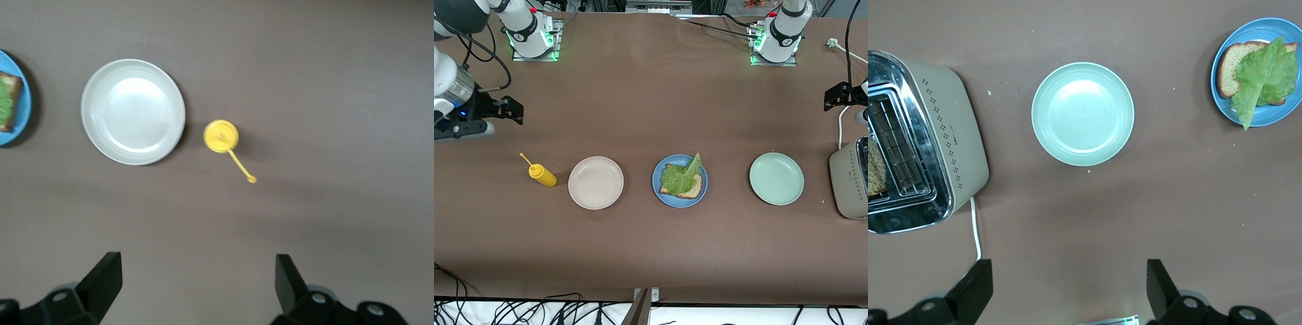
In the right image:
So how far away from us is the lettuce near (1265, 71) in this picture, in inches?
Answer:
About 18.6 inches.
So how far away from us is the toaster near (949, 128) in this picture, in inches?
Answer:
About 15.8 inches.
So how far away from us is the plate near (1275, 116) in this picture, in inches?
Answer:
About 20.7 inches.
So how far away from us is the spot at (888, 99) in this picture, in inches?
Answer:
About 13.8 inches.
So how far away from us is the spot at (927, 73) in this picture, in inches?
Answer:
About 15.0 inches.
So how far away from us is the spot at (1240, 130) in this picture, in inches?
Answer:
About 21.6 inches.
